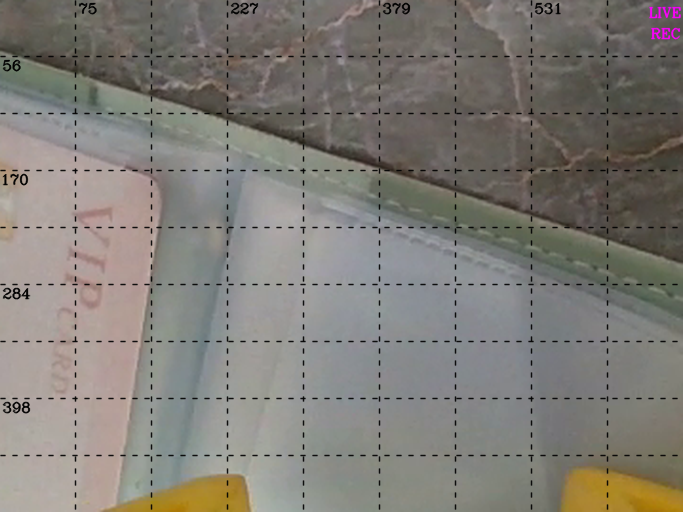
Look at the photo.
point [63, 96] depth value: 4.4 inches
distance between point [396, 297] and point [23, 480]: 2.7 inches
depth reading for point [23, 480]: 4.9 inches
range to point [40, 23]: 4.5 inches
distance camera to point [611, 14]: 3.2 inches
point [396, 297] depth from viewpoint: 3.9 inches
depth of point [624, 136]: 3.3 inches
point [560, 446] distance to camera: 3.8 inches
